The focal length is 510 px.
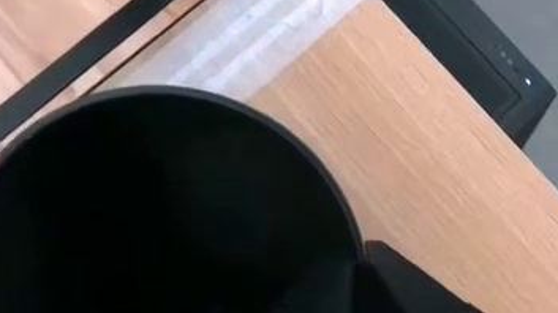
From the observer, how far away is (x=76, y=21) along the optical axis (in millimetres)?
403

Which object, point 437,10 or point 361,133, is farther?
point 437,10

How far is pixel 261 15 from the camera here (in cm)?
24.8

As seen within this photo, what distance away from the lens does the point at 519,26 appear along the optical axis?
1.309 metres

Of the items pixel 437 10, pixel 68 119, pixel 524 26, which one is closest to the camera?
pixel 68 119

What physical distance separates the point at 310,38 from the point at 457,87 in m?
0.074

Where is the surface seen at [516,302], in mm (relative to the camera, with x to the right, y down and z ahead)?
(109, 67, 226)

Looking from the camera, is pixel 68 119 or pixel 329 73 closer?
pixel 68 119

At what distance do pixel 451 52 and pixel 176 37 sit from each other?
60.5 centimetres

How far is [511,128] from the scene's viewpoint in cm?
74.3

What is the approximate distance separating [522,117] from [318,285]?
2.491 ft

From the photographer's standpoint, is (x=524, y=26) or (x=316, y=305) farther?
(x=524, y=26)

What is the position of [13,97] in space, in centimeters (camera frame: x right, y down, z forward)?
(-10.2, -2.3, 20.5)

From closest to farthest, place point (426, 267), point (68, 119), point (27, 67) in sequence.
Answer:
1. point (68, 119)
2. point (426, 267)
3. point (27, 67)

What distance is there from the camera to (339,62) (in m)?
0.245

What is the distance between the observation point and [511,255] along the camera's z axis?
0.752 ft

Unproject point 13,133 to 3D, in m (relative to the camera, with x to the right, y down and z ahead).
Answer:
(-0.101, -0.009, 0.203)

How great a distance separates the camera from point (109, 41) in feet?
0.681

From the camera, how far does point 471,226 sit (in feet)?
0.761

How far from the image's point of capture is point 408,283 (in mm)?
81

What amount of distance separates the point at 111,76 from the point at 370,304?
18.7 centimetres

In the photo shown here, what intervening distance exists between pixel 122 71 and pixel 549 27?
53.48 inches

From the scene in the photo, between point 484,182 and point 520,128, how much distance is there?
57.8 cm
